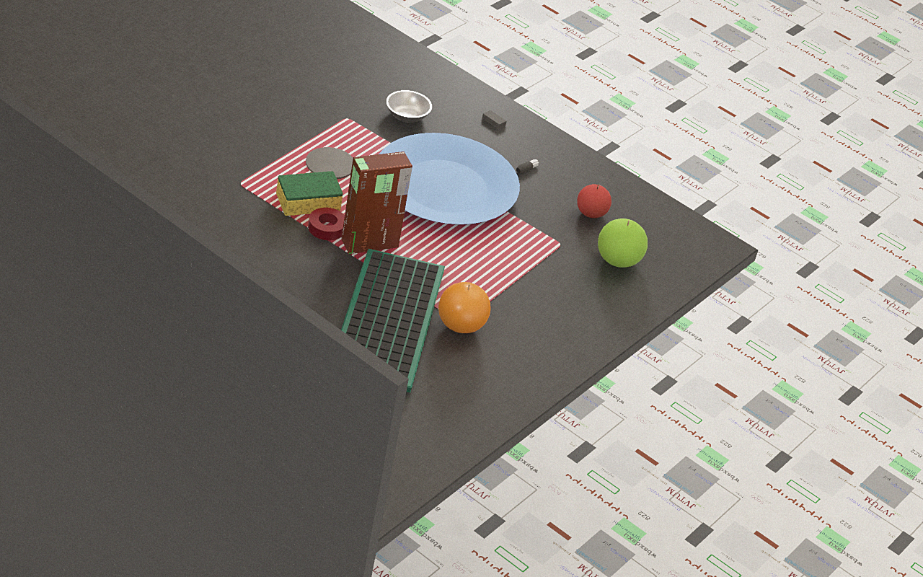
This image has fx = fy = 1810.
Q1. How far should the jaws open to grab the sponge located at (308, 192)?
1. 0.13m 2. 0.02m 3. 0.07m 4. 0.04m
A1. 3

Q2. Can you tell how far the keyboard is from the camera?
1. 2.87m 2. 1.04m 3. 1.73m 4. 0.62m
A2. 1

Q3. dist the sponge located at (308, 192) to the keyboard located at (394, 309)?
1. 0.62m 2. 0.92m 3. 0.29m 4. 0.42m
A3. 3

